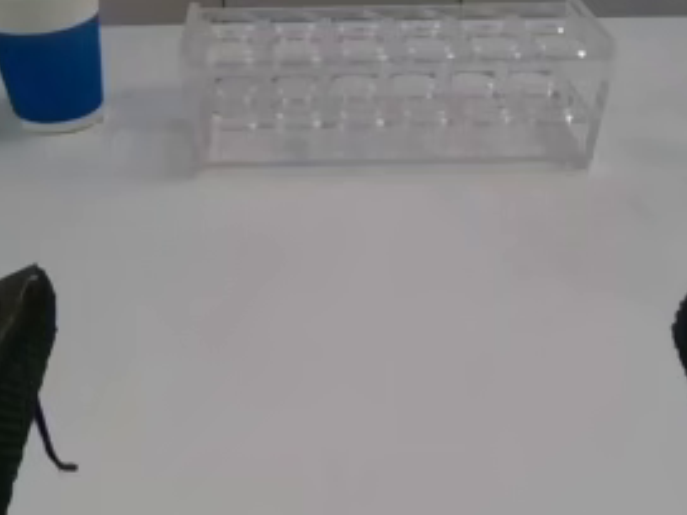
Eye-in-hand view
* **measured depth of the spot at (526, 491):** 12 inches
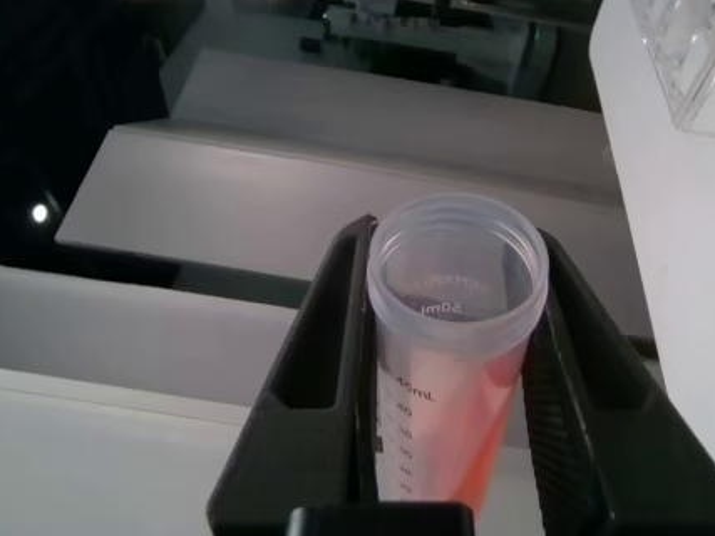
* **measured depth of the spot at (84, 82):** 122 inches
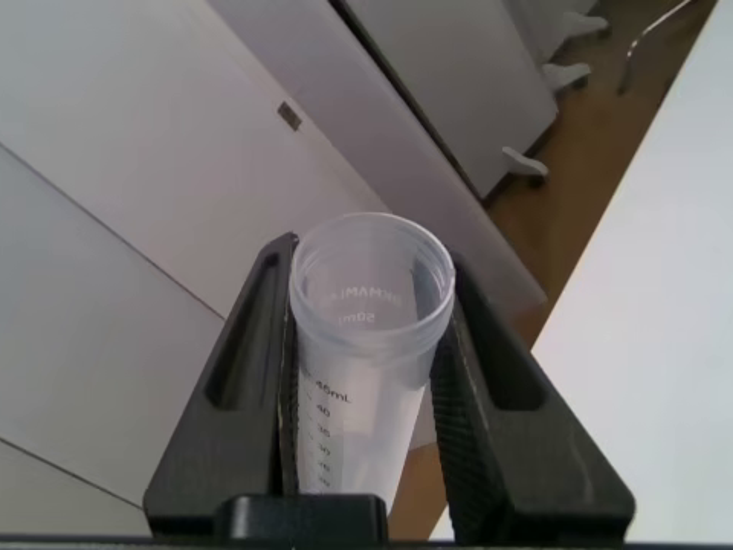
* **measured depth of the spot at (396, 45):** 56 inches
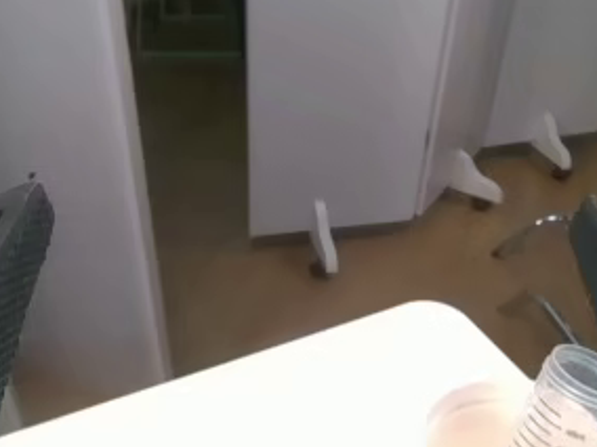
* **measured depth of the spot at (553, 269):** 63 inches
